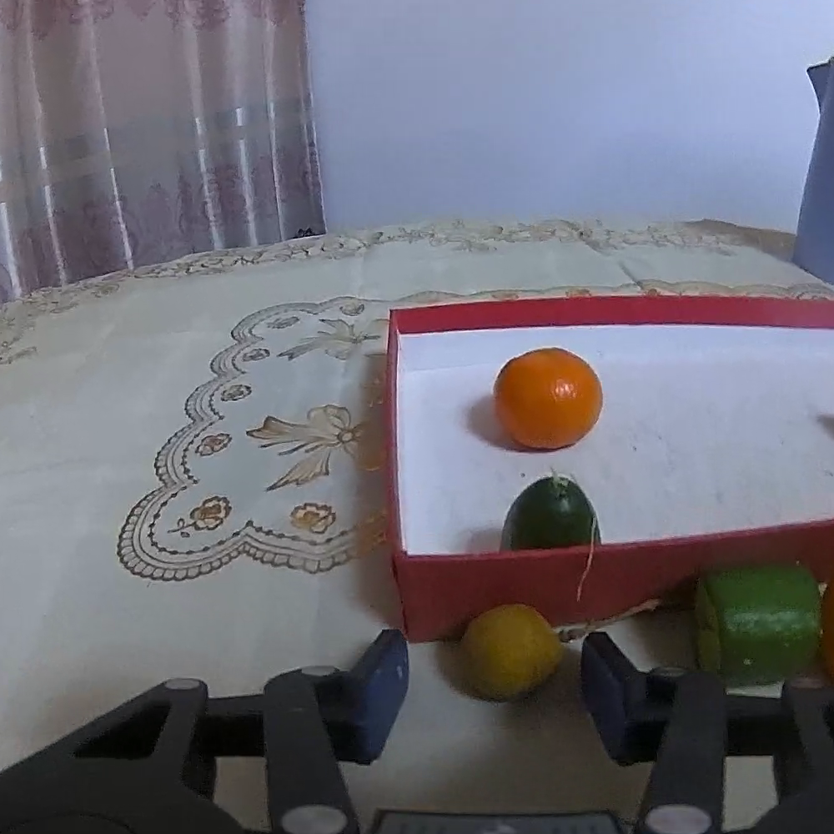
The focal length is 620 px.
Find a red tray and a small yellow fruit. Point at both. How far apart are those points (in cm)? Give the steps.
Red tray: pixel (483, 586), depth: about 16.1 cm
Small yellow fruit: pixel (512, 650), depth: about 15.0 cm
Difference across the image: about 1.6 cm
Depth difference = 16.1 - 15.0 = 1.1 cm
Straight-line distance = sqrt(difference across the image^2 + depth difference^2) = sqrt(1.6^2 + 1.1^2) = 1.9 cm
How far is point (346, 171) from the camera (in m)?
1.152
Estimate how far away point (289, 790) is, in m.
0.066
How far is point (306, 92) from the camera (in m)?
1.052
